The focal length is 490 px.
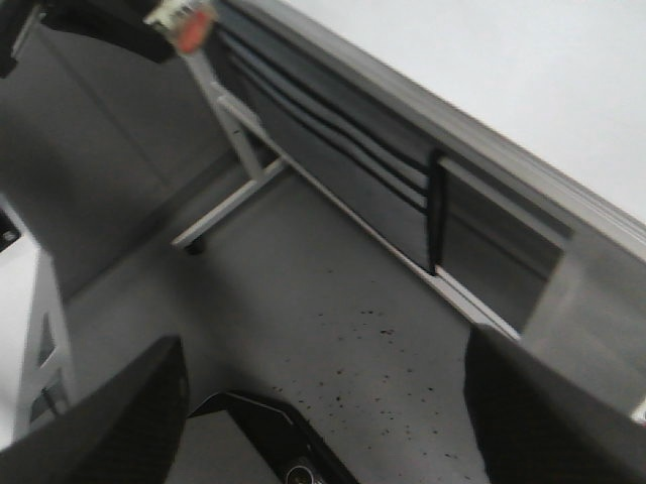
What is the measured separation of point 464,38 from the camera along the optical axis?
339 millimetres

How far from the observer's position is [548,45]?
11.88 inches

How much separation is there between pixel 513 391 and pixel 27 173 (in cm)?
110.5

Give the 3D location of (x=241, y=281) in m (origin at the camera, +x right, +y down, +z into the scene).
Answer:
(-0.222, 0.131, 1.284)

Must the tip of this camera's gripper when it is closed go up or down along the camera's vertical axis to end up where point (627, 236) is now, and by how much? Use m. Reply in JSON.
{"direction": "up", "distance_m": 0.029}

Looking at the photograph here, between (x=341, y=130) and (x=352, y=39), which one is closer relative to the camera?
(x=352, y=39)

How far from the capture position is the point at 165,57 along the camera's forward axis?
1.061ft

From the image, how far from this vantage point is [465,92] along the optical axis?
0.35 m

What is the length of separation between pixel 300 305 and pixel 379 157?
70.7 centimetres

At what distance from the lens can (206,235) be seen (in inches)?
53.85

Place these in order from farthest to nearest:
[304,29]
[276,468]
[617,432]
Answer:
[276,468] > [304,29] > [617,432]

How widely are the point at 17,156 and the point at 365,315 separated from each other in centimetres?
79.1

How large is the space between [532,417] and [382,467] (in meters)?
1.02

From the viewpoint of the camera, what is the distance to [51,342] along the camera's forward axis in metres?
0.52

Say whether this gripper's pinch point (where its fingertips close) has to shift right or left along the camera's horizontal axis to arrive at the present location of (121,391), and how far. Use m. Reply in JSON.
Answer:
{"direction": "left", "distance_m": 0.036}

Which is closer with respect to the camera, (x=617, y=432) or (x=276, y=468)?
(x=617, y=432)

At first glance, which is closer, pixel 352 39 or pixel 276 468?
pixel 352 39

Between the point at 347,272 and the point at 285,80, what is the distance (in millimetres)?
669

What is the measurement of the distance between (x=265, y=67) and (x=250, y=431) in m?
0.69

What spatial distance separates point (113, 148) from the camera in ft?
3.57

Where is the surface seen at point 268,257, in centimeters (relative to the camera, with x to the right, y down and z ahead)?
(-15.3, 6.9, 129.5)

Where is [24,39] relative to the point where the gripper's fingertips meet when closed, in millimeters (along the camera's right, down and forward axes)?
(-162, -134, 148)

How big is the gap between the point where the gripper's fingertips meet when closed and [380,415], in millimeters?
1009

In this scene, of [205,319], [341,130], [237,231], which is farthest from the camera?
[237,231]

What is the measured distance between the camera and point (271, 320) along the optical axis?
1216 mm

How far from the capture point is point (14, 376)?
0.48 meters

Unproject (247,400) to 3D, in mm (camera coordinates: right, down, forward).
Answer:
(-165, 351, 1028)
